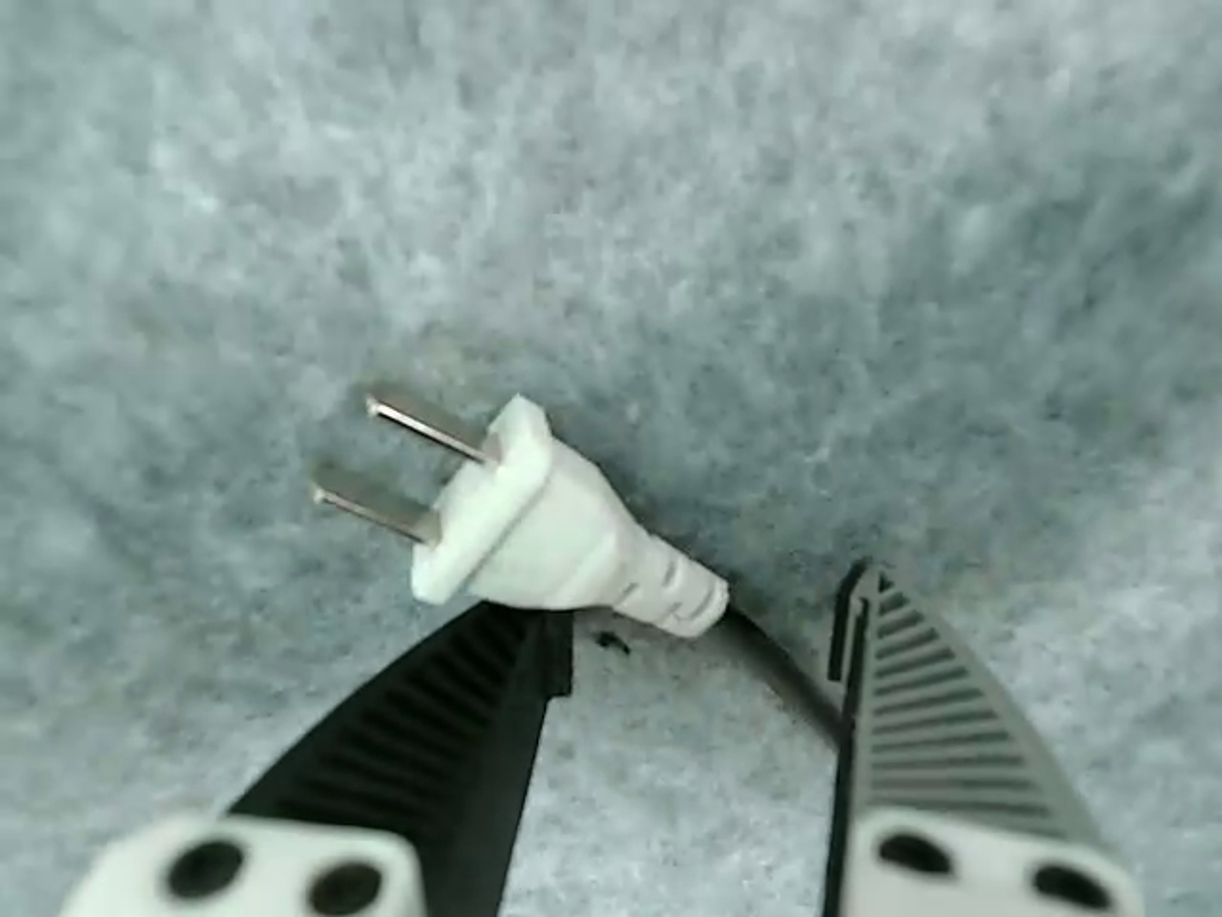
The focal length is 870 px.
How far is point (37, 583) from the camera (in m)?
0.10
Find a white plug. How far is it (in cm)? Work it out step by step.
Position in the image: (527, 530)
Edge pixels: (466, 589), (587, 461)
Size in the image = √((587 - 466)² + (589 - 461)²) = 176 px
True size ≈ 2.1 cm
Depth = focal length · true size / size in the image = 870 · 2.1 / 176 = 10.4 cm
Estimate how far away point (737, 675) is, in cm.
12.8
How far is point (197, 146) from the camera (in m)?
0.07
